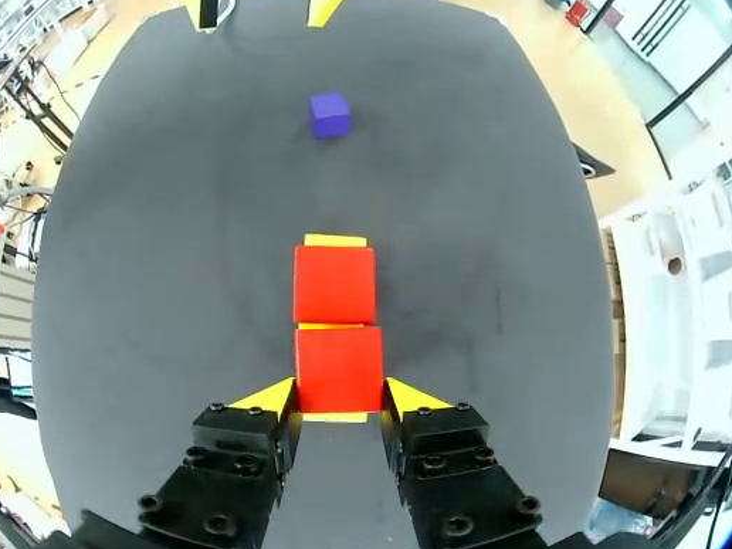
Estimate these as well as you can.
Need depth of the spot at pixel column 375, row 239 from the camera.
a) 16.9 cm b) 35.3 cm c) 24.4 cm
c

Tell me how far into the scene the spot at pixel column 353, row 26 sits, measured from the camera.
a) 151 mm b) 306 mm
b

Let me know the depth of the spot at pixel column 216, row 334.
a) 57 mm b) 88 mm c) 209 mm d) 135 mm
c

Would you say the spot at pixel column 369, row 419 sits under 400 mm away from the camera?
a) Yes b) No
a

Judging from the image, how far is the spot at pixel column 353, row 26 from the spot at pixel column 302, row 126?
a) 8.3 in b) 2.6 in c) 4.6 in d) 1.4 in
a

